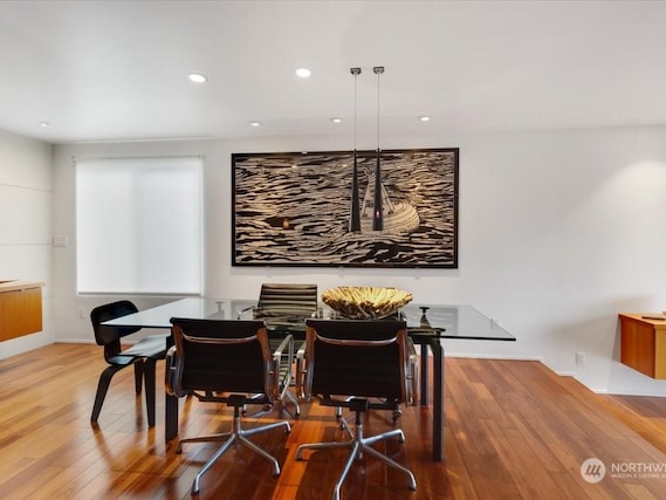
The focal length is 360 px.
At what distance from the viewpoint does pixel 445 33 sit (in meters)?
2.20

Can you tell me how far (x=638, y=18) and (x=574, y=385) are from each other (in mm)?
3024

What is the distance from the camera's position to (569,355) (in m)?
4.04

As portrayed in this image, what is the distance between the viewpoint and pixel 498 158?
13.6ft

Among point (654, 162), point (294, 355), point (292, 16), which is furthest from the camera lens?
point (654, 162)

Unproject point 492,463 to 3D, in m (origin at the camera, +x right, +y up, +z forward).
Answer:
(0.95, -1.28, 2.17)

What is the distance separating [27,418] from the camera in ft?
8.77

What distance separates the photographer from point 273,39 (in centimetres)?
226

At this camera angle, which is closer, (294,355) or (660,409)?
(294,355)

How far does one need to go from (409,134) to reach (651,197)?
2.67 metres

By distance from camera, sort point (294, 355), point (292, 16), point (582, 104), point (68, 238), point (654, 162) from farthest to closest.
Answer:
point (68, 238), point (654, 162), point (582, 104), point (294, 355), point (292, 16)

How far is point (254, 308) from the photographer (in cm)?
282

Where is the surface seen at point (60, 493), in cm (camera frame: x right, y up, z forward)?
(-143, -128, 188)

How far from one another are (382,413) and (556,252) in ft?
9.06

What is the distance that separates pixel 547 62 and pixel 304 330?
8.15ft

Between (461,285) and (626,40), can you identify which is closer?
(626,40)

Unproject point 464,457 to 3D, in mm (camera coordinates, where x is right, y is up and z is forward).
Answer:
(809, -1282, 2240)

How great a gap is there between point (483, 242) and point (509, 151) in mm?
1072

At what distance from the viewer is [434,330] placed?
2166mm

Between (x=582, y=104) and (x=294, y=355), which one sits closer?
(x=294, y=355)

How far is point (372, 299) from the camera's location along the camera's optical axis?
238 centimetres

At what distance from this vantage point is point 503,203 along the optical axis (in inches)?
163

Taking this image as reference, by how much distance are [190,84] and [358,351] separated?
2518 millimetres
